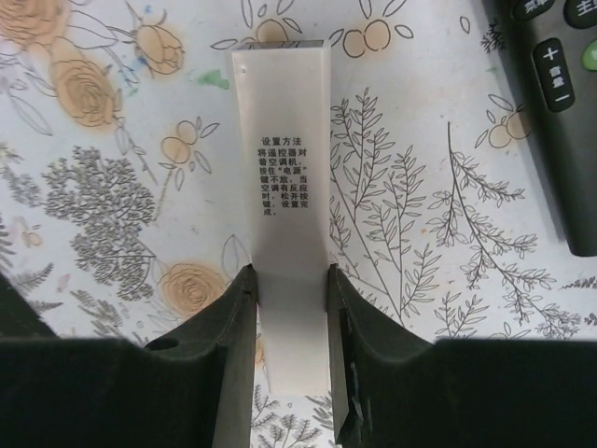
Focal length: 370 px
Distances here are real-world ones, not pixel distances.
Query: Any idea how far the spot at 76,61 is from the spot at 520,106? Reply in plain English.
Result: Just about 0.170 m.
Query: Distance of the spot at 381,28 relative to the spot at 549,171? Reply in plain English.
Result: Close to 0.078 m.
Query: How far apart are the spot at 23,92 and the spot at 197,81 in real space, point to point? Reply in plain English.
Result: 0.079 m or so.
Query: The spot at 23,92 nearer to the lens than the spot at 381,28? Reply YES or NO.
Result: NO
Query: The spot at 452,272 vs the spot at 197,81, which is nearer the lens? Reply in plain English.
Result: The spot at 197,81 is nearer.
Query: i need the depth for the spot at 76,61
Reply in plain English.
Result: The camera is 0.144 m from the spot at 76,61.
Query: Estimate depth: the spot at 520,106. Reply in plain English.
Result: About 0.128 m.
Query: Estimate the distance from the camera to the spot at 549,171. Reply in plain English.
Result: 0.129 m, roughly.
